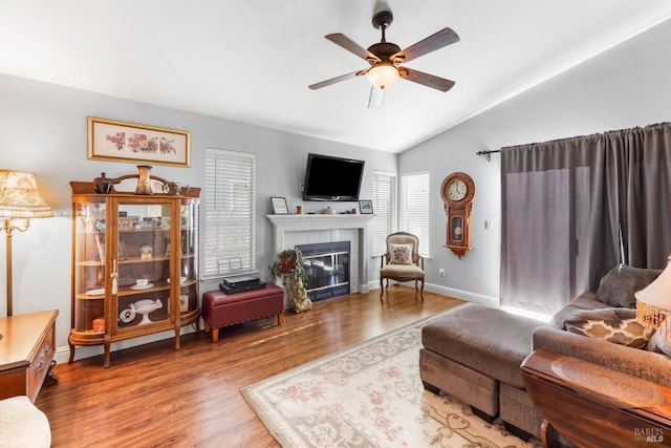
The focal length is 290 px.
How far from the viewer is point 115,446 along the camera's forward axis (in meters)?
1.81

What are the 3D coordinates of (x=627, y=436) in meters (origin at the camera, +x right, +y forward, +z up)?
(1.25, 1.26, -0.91)

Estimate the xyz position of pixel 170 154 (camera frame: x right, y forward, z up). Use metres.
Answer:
(-1.85, 3.29, 0.77)

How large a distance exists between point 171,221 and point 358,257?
10.1ft

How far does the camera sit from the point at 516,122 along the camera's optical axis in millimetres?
4141

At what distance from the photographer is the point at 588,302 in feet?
9.65

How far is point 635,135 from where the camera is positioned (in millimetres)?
3115

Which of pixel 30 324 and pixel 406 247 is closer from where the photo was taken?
pixel 30 324

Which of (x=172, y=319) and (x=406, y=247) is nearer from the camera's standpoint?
(x=172, y=319)

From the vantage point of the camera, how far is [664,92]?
3.07 meters

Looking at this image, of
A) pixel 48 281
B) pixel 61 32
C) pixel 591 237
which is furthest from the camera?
pixel 591 237

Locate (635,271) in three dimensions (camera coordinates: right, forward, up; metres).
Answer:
(2.91, 2.84, -0.46)

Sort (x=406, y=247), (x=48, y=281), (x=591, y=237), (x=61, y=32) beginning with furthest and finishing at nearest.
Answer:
(x=406, y=247)
(x=591, y=237)
(x=48, y=281)
(x=61, y=32)

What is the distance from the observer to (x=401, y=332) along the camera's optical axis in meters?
3.51

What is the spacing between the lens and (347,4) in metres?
2.26

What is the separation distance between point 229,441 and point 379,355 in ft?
5.12

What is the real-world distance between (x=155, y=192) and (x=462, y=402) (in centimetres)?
340

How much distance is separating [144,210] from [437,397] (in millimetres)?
3200

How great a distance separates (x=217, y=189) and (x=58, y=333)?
2056 mm

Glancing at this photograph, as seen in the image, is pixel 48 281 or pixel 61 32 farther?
pixel 48 281

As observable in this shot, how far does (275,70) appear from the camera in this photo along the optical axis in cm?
292

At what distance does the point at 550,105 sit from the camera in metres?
3.82

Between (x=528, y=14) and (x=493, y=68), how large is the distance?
2.57 ft
